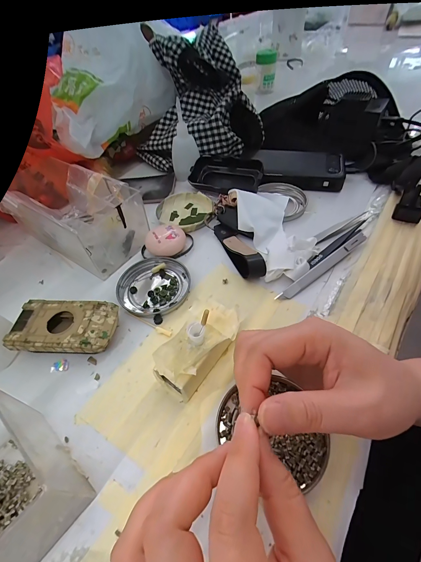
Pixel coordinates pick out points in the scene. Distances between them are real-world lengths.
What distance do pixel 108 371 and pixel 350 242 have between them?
0.956 ft

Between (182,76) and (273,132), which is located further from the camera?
(273,132)

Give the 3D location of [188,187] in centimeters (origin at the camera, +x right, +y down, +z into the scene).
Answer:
(-3.4, -14.6, 42.2)

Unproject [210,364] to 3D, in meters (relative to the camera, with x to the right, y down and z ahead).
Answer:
(0.000, 0.073, 0.238)

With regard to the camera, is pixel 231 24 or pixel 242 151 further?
pixel 231 24

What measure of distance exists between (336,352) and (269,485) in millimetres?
79

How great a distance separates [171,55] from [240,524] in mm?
519

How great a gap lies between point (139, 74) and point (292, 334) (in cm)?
44.0

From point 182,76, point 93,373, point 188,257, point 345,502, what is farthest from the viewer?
point 182,76

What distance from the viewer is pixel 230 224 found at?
34.6cm

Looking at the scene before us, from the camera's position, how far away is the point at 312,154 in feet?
1.381

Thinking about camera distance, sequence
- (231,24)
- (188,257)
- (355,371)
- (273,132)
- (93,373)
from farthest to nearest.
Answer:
(231,24) → (273,132) → (188,257) → (93,373) → (355,371)

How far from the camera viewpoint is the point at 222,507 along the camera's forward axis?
0.103 metres

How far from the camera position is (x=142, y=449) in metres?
0.206

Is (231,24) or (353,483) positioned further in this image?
(231,24)

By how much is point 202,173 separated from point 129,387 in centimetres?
32.6

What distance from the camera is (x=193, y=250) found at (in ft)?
1.118

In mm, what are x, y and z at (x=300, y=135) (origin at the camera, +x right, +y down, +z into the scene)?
(163, -263, 490)

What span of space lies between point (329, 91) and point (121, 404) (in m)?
0.590

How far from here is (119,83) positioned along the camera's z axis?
0.378m

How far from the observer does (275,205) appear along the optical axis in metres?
0.364

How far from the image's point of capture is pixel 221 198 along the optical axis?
36.1cm

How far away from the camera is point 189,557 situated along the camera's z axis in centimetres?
10.4
